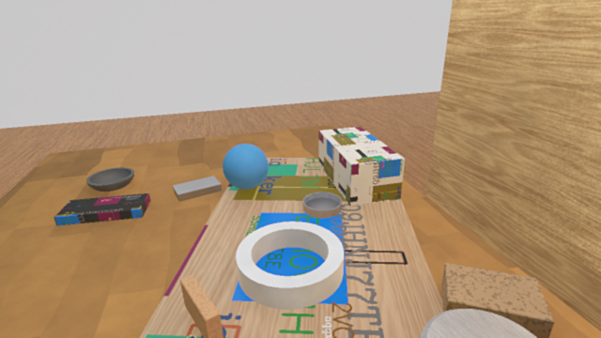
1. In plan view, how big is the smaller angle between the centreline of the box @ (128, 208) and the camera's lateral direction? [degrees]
9
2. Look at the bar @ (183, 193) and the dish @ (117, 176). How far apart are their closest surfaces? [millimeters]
77
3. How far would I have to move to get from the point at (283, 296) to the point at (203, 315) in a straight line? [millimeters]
69
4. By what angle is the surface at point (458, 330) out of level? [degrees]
0
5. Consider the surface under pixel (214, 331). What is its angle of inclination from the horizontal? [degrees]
90
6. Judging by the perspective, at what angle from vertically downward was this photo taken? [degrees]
67
